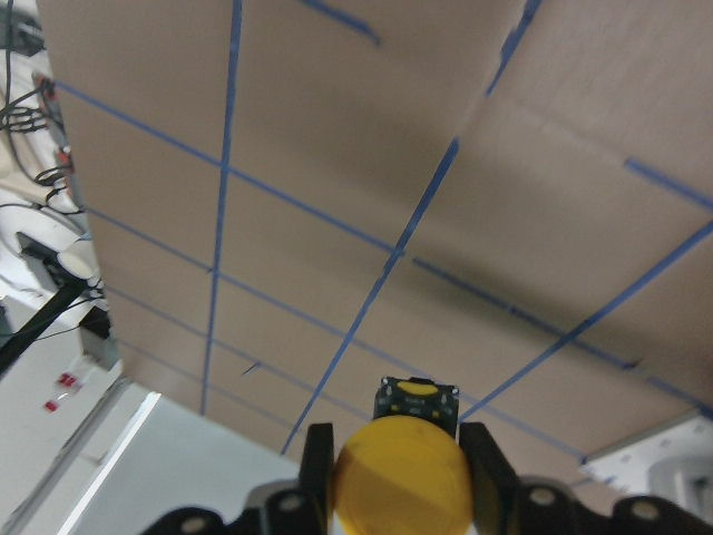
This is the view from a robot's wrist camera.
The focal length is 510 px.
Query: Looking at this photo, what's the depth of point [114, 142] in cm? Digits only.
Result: 67.7
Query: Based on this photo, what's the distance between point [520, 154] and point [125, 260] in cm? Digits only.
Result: 71.1
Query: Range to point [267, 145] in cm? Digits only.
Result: 58.4
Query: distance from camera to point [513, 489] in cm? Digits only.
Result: 11.7
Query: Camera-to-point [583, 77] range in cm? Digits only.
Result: 41.0
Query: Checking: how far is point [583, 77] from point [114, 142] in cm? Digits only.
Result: 57.0
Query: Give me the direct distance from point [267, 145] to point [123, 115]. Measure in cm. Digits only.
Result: 20.0
